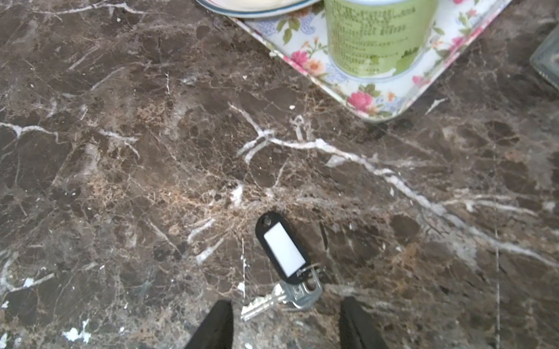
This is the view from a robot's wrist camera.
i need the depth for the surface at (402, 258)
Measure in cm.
14.8
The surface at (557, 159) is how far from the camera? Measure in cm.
14.4
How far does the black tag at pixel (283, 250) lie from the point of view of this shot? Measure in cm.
16.3
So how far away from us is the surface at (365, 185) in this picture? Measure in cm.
16.6
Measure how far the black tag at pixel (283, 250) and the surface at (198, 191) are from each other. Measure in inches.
3.1
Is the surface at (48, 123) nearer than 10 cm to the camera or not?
No.
